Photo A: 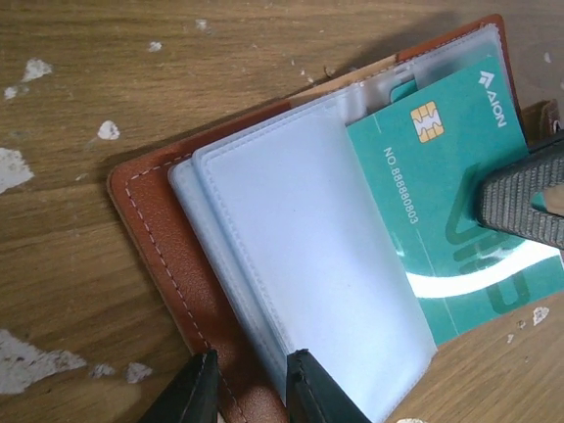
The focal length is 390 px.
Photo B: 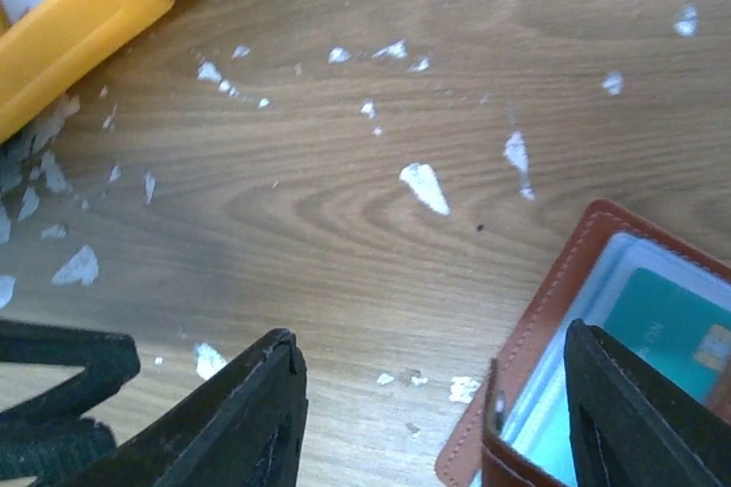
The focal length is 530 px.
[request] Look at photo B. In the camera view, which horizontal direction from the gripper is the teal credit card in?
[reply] right
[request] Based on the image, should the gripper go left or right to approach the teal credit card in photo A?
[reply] right
